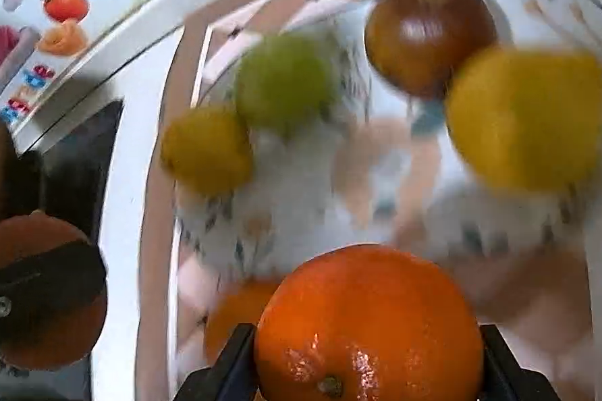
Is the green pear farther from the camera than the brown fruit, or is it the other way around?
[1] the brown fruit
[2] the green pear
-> 2
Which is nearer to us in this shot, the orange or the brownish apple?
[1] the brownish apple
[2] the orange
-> 2
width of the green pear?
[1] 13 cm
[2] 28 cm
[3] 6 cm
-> 3
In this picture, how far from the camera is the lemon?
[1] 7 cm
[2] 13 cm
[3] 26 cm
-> 2
